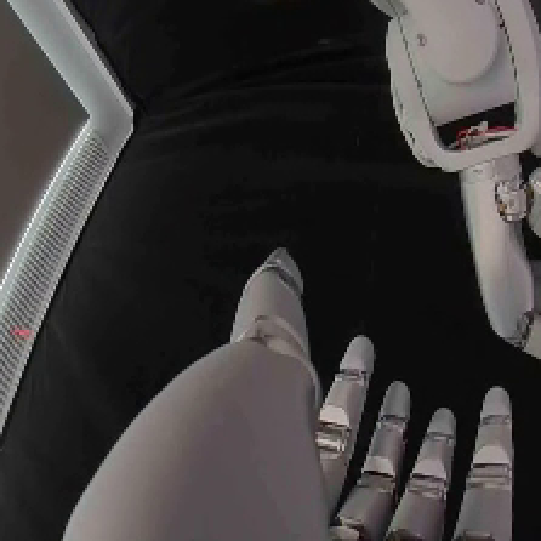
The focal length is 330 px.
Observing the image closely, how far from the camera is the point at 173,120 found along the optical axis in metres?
1.247

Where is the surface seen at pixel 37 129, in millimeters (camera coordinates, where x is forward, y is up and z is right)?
(1164, 518, -966)

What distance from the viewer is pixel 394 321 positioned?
55.9 centimetres

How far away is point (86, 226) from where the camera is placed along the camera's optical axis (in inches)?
47.49

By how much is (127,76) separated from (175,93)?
30.8cm

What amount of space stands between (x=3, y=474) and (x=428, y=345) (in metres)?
1.337

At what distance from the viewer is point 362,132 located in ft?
2.587

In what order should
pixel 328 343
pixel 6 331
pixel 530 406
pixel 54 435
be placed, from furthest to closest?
pixel 6 331 → pixel 54 435 → pixel 328 343 → pixel 530 406

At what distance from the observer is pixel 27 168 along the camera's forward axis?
1.131 meters

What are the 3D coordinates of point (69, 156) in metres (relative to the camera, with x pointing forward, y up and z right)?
(1.258, 0.426, -0.857)

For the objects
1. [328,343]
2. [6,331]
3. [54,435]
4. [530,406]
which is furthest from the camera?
[6,331]

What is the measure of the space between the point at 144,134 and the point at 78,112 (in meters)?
0.354

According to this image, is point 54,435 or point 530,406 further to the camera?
point 54,435

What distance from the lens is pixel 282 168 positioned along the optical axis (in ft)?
2.765

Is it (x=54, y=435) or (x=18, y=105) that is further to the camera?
(x=18, y=105)

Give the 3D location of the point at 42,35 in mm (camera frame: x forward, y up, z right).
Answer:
(1164, 896, -992)

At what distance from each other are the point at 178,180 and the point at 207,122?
21.4cm

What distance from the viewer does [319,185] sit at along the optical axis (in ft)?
2.519

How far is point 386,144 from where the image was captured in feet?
2.432

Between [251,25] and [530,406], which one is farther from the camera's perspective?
[251,25]

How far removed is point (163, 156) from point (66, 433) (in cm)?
81.0

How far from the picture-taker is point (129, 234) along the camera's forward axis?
102.6 cm

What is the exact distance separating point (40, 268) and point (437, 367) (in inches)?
52.51
